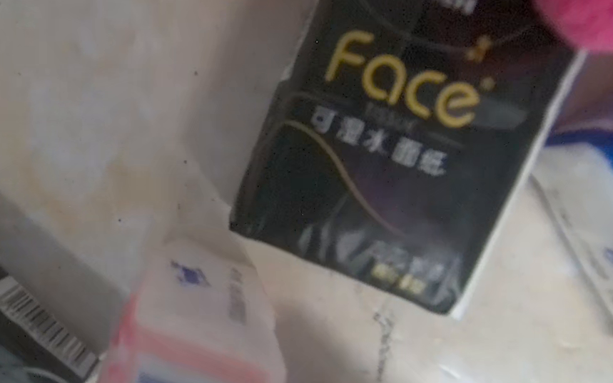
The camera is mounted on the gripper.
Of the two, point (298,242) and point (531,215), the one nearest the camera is point (298,242).
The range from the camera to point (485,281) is 12.9 cm.
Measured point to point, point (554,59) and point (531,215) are 3.9 cm apart.
